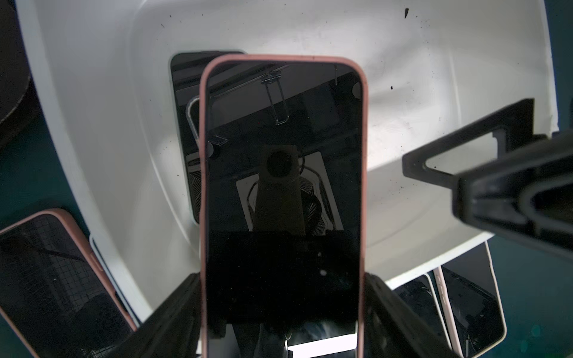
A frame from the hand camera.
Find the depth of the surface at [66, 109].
The camera is 10.7 cm from the surface at [66, 109].
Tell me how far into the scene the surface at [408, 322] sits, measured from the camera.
Somewhere near 6.8 cm.
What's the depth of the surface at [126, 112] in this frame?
I'd say 15.4 cm.
